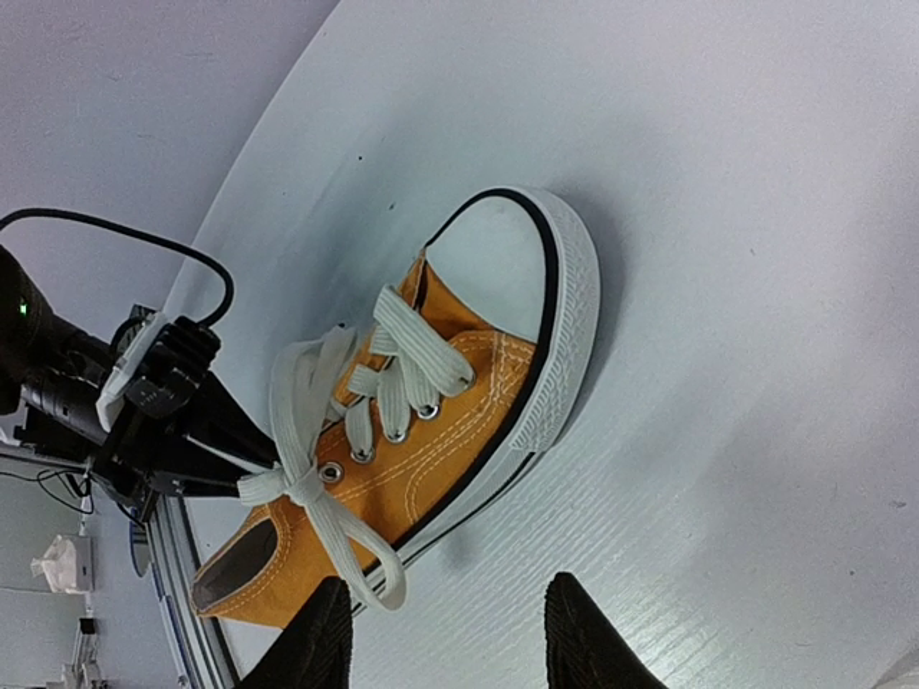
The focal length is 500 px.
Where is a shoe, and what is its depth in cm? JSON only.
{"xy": [404, 429], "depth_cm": 17.3}
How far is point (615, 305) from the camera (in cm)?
17.7
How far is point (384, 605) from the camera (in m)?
0.171
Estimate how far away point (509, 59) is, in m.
0.248
